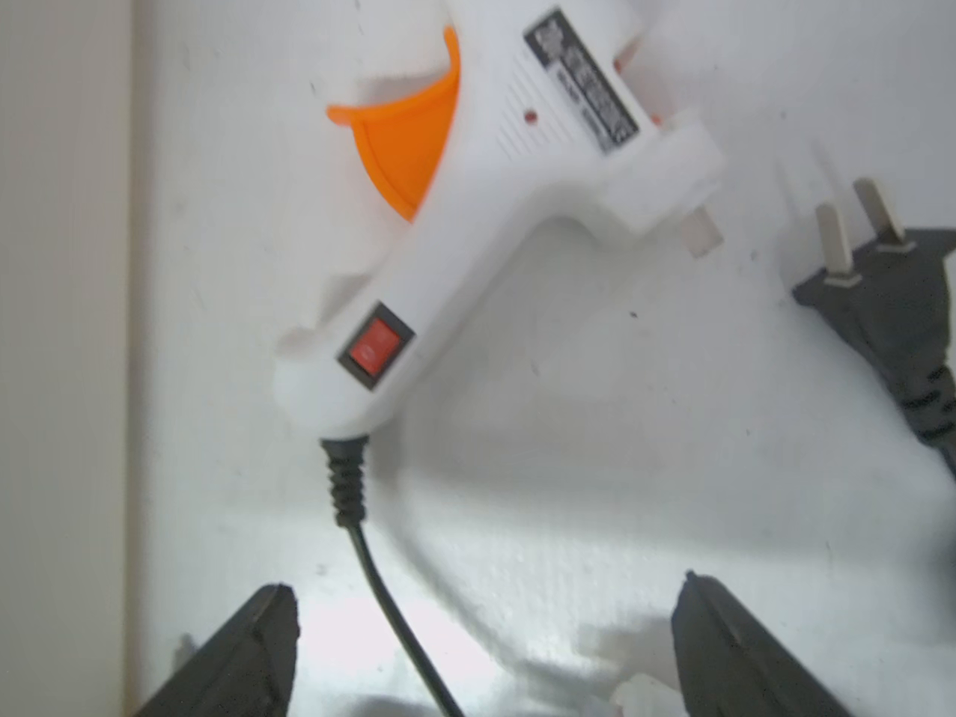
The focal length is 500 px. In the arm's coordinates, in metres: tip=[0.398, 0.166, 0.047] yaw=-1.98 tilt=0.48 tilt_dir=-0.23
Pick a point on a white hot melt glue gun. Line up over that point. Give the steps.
White hot melt glue gun: at (484, 171)
Spot straight below the gripper: (461, 517)
Gap right in the image ≈ 0.006 m
Gap up in the image ≈ 0.076 m
Image right, in the arm's axes = (cos(yaw), sin(yaw)) = (cos(-1.98), sin(-1.98)) = (-0.398, -0.917)
Image up, in the arm's axes = (-sin(yaw), cos(yaw)) = (0.917, -0.398)
Move = gap right × image right + gap up × image up = 0.006 × (-0.398, -0.917) + 0.076 × (0.917, -0.398) = (0.067, -0.036) m
Goal = tip + move = (0.398, 0.166) + (0.067, -0.036) = (0.465, 0.130) m
Length of the move = √(0.067² + (-0.036)²) = 0.076 m
Lined up to begin with (within 0.02 m)? 0.076 ≥ 0.02, so no
